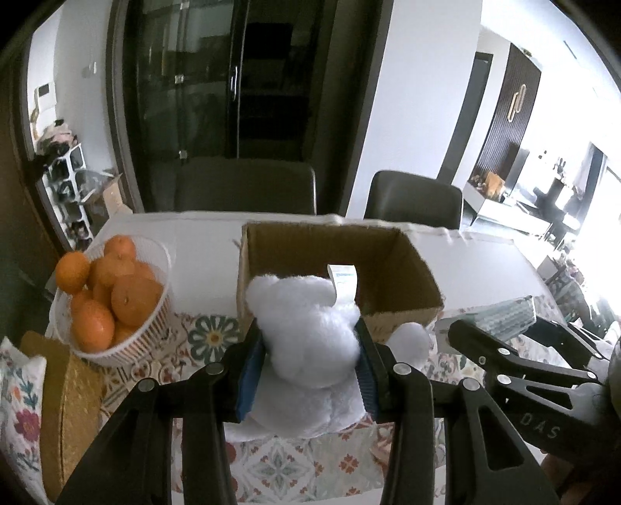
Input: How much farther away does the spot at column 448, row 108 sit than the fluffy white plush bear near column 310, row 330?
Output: 37.5in more distance.
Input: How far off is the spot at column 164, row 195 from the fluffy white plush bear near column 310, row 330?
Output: roughly 70.3in
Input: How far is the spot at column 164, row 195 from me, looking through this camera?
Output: Depth: 57.2in.
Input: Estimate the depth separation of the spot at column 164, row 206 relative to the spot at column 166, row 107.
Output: Around 19.7in, I think.
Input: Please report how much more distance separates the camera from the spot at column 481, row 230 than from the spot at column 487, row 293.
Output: Around 65.3in deeper.
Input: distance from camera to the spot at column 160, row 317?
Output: The depth is 11.8in.
